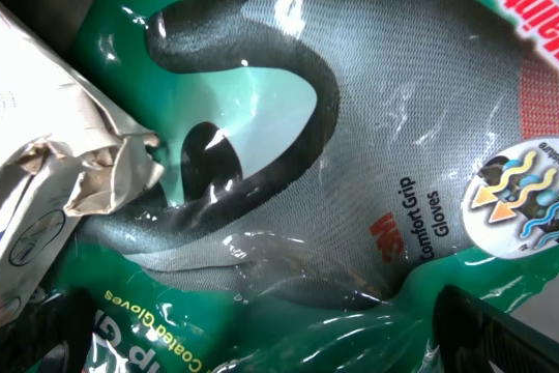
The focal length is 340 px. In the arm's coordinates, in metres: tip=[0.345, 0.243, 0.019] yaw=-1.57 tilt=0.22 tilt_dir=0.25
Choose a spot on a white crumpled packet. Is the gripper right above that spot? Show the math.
White crumpled packet: pixel (29, 197)
Going straight down, the gripper lands at: (264, 303)
Offset right in the picture ~ -0.051 m
Offset up in the picture ~ 0.036 m
Picture right, in the arm's axes = (cos(yaw), sin(yaw)) = (cos(-1.57), sin(-1.57)) = (0.001, -1.000)
Picture up, in the arm's axes = (-sin(yaw), cos(yaw)) = (1.000, 0.001)
Move = offset right * picture right + offset up * picture up = -0.051 * (0.001, -1.000) + 0.036 * (1.000, 0.001) = (0.036, 0.051) m
Goal = tip + move = (0.345, 0.243) + (0.036, 0.051) = (0.381, 0.294) m
Distance to move = sqrt(0.036**2 + 0.051**2) = 0.062 m
Lined up (within 0.02 m)? 0.062 >= 0.02, so no
